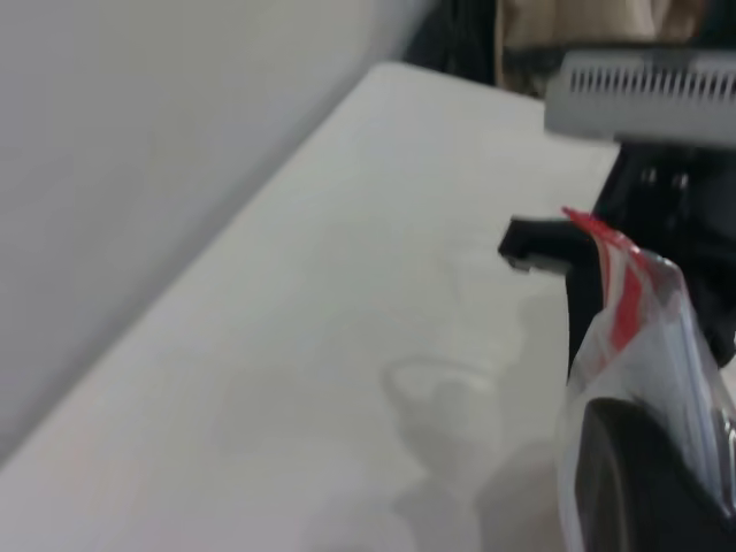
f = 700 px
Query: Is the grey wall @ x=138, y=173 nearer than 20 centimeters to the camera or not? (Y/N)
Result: N
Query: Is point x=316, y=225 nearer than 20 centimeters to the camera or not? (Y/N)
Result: N
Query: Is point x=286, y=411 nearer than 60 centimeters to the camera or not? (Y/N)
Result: Y
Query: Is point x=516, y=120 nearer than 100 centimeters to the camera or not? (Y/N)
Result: Y
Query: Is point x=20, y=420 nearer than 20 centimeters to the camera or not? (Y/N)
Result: N
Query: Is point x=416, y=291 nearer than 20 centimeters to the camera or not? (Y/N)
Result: N
